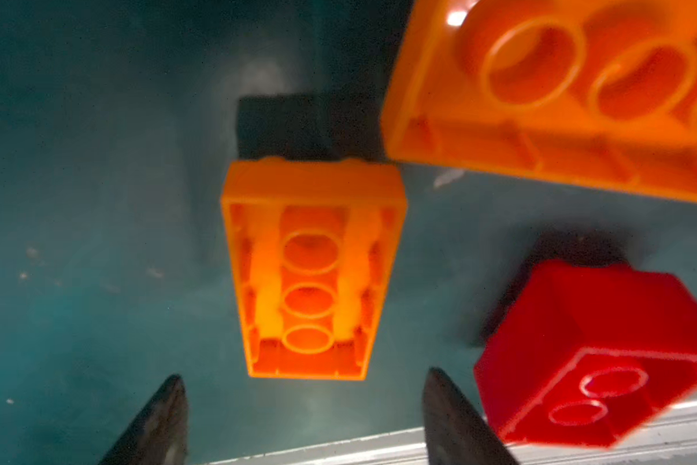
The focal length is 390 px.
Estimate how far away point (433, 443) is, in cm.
8.2
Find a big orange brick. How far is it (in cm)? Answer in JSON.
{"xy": [610, 55], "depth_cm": 5.5}
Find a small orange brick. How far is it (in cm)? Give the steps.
Pixel: (310, 272)
Opposite edges: (231, 266), (391, 271)
Size in pixels = sqrt((391 - 231)**2 + (271 - 266)**2) = 160 px
Physical size ~ 3.1 cm
Depth = focal length * physical size / size in pixels = 390 * 3.1 / 160 = 7.6 cm
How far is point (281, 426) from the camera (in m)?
0.168
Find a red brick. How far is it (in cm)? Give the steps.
Pixel: (599, 356)
Opposite edges: (535, 269), (639, 427)
Size in pixels = sqrt((639 - 535)**2 + (427 - 269)**2) = 189 px
Physical size ~ 4.5 cm
Depth = focal length * physical size / size in pixels = 390 * 4.5 / 189 = 9.3 cm
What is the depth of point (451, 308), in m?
0.112
